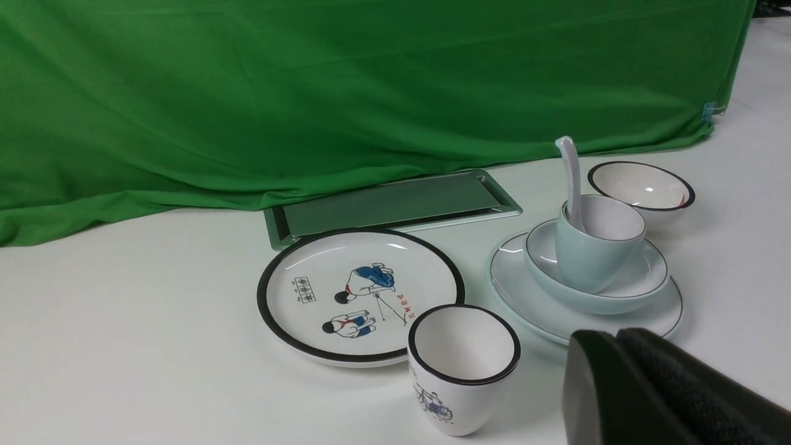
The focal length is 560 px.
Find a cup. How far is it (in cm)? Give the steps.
Pixel: (462, 345)
Opposite edges: (431, 422), (480, 308)
Apparent size = √((480 − 431)² + (422 − 308)²) = 124 px
Real size ≈ 8.8 cm
Distance from the camera = focal length × real size ÷ apparent size = 560 × 8.8 ÷ 124 = 39.7 cm
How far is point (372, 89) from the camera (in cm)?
65.8
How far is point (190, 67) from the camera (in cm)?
58.9
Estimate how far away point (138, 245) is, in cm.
59.4
